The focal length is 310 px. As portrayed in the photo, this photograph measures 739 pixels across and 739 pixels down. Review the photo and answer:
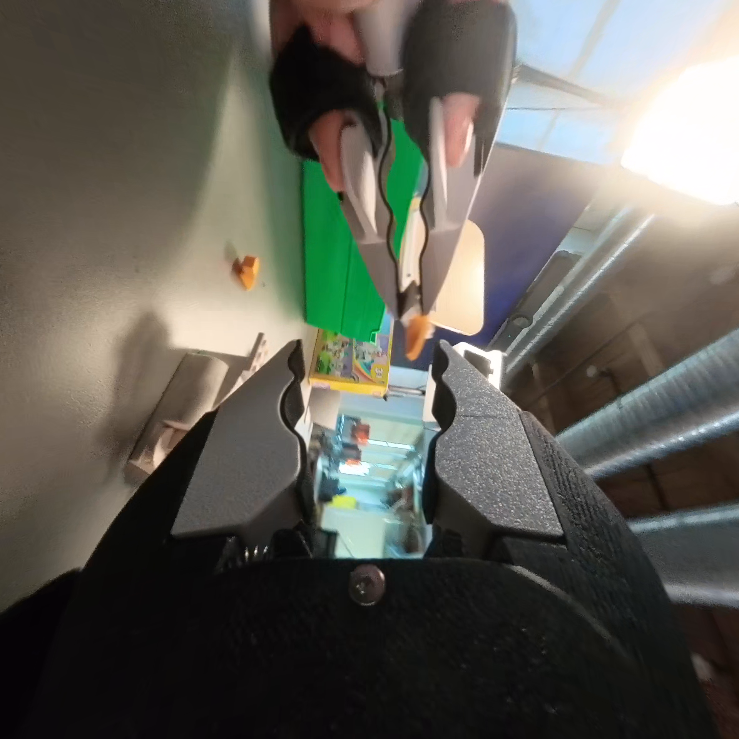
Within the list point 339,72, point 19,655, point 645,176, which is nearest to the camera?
point 19,655

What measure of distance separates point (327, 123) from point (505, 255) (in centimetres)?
190.4

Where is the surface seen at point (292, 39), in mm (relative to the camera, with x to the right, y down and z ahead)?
(-25, -107, 101)

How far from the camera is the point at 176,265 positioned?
119 millimetres

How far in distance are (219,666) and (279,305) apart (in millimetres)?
263

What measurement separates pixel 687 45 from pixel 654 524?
312.7 centimetres

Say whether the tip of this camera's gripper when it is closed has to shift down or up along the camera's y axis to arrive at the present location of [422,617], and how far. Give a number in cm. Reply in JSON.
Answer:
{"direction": "down", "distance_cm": 5.1}

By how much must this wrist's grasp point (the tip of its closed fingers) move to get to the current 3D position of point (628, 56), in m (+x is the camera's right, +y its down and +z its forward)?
(1.766, -2.119, 1.959)

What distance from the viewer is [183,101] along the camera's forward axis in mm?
108

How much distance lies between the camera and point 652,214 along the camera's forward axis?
7.148ft

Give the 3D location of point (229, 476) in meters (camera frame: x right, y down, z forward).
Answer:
(-0.033, 0.025, 0.072)

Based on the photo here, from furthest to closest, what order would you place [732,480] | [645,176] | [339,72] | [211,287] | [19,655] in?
[732,480] → [645,176] → [211,287] → [339,72] → [19,655]

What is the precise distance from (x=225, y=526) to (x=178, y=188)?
0.387 feet

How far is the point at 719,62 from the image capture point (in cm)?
68.4

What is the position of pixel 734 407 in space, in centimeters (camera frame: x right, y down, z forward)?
(179.0, 18.4, 151.9)

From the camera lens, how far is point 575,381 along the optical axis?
3282mm

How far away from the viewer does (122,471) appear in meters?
0.11

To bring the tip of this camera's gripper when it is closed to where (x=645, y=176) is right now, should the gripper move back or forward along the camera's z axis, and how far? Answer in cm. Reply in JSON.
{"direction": "forward", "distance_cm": 68.6}

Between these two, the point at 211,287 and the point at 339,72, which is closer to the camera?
the point at 339,72

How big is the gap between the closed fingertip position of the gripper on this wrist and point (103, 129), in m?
0.11

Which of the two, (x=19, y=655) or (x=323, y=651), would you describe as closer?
(x=323, y=651)

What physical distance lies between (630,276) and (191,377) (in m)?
3.72

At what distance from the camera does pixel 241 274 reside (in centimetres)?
18.0

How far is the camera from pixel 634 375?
2.70 m

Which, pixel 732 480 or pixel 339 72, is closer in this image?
pixel 339 72

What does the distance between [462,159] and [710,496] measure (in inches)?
126.68

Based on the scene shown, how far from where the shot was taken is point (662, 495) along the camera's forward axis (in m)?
2.45
